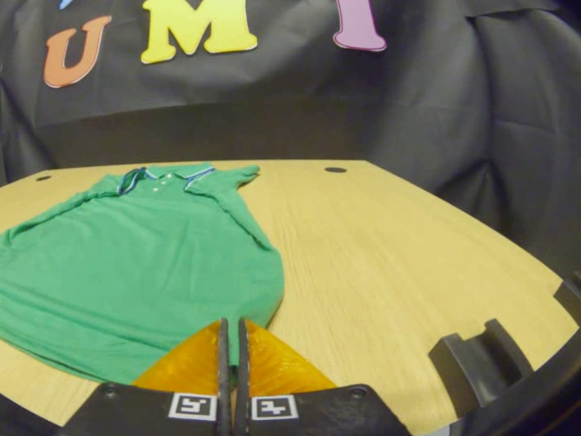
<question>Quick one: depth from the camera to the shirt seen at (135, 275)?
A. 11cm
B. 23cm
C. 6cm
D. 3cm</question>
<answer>B.</answer>
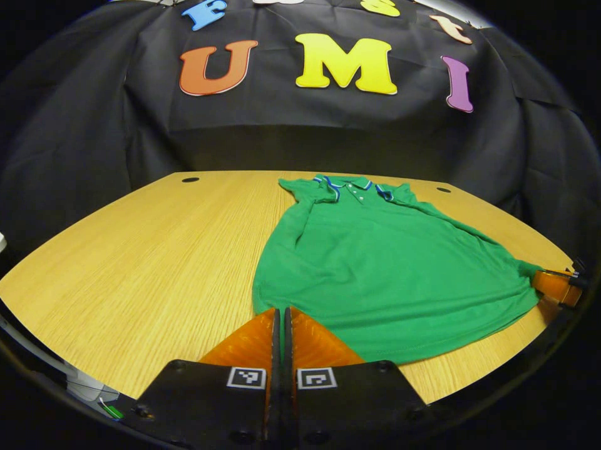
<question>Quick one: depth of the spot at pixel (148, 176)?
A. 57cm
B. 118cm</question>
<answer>A.</answer>
